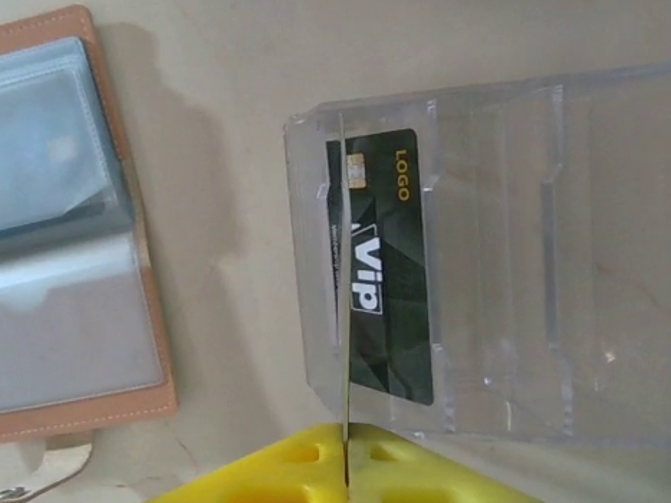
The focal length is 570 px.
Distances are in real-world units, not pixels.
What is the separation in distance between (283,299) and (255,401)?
44 mm

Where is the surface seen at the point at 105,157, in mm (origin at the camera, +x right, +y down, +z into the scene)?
(-84, -35, 207)

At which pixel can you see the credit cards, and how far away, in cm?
(388, 324), 18.3 cm

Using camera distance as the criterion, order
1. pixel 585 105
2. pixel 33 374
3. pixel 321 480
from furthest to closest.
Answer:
pixel 33 374, pixel 585 105, pixel 321 480

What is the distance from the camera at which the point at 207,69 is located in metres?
0.211

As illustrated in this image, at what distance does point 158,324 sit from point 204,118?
8.1 centimetres

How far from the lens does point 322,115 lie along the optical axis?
20.7 centimetres

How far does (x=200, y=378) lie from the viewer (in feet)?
0.748

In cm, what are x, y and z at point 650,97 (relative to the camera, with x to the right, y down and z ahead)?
(11.1, -5.4, 19.7)

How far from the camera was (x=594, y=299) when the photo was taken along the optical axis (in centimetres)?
20.8

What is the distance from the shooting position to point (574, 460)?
0.217 meters

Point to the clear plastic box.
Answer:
(559, 266)

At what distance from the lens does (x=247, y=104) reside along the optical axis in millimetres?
211

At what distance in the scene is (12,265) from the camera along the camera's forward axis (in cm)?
21.8

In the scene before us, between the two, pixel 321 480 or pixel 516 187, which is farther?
pixel 516 187

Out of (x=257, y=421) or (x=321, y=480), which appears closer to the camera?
(x=321, y=480)

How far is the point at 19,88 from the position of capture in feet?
0.674

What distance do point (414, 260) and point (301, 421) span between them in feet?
0.298

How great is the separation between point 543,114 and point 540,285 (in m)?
0.062
